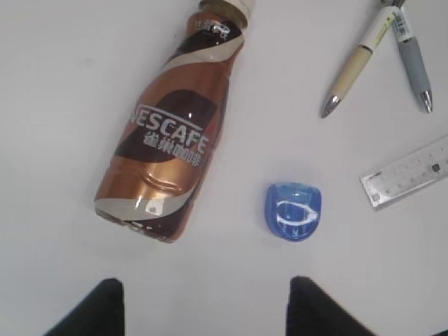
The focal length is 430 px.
the grey pen located at (409, 45) distance from fingertips (centimetres): 28
the blue pencil sharpener located at (294, 205) distance (gripper tips) (centimetres): 19
